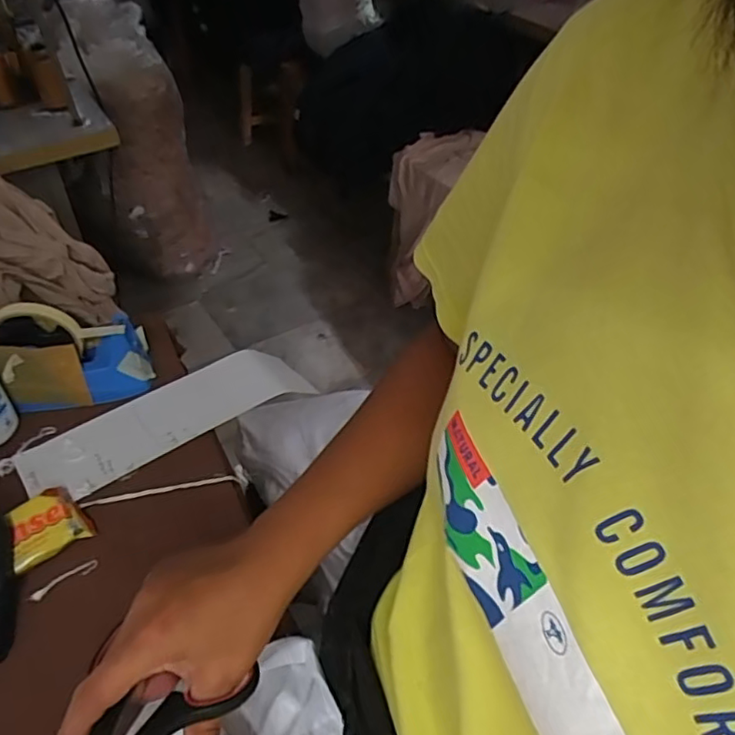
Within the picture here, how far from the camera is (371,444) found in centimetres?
39.7

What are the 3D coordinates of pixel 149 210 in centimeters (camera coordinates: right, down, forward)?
(-65.5, -46.8, 174.0)

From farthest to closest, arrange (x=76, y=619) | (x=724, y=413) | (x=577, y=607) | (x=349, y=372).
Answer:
(x=349, y=372) > (x=76, y=619) > (x=577, y=607) > (x=724, y=413)

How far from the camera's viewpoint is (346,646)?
36.7 centimetres

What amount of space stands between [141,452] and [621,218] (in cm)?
48.4

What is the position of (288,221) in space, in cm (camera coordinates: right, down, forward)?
(-30.1, -54.4, 221.7)

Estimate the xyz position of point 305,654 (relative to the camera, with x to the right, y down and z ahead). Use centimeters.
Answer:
(-4.5, 20.5, 42.3)

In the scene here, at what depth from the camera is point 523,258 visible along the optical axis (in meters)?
0.247

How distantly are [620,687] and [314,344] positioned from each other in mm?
1724

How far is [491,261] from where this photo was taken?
264 mm

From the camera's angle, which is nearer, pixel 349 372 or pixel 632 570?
pixel 632 570

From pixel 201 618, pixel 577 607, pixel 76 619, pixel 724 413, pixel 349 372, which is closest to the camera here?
pixel 724 413

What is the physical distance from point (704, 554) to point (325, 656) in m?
0.298

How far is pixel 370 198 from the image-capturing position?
215.2 centimetres

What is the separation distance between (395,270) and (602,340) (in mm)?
1716

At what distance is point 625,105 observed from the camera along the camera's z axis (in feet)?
0.724

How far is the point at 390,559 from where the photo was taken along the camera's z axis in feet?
1.295

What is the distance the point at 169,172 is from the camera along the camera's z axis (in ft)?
5.620

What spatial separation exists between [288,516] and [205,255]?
177.1 cm

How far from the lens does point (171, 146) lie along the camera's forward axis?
166.5 centimetres

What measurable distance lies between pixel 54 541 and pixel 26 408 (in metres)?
0.171

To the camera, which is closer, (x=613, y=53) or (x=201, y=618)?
(x=613, y=53)

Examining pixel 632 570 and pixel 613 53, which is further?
pixel 613 53
